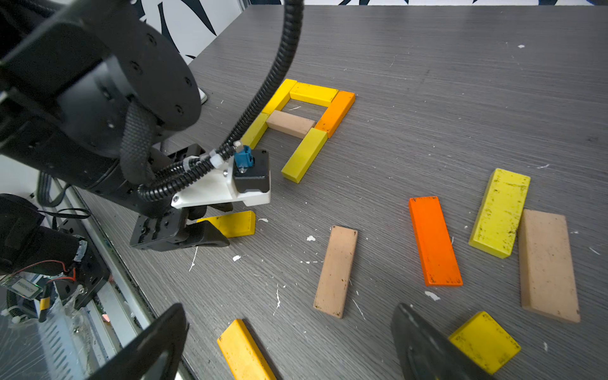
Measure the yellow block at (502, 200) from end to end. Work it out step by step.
True span ≈ 8.9 cm
Opposite edges: (488, 253), (510, 171)
Span in the image = √((510 − 488)² + (253 − 171)²) = 85 px
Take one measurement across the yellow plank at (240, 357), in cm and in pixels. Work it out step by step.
True span ≈ 3.4 cm
Opposite edges: (228, 364), (258, 348)
Span in the image = √((258 − 228)² + (364 − 348)²) = 34 px
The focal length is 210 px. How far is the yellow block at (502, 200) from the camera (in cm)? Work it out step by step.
Depth = focal length × true span / span in the image = 210 × 8.9 / 85 = 22.0 cm
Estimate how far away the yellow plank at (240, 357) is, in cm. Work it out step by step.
Depth = focal length × true span / span in the image = 210 × 3.4 / 34 = 21.0 cm
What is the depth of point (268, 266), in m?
0.273
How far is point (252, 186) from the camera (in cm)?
19.7
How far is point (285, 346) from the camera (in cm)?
22.6
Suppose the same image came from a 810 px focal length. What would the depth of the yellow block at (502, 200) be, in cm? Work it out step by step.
Depth = focal length × true span / span in the image = 810 × 8.9 / 85 = 84.8 cm
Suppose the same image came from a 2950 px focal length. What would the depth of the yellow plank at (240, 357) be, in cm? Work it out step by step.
Depth = focal length × true span / span in the image = 2950 × 3.4 / 34 = 295.0 cm
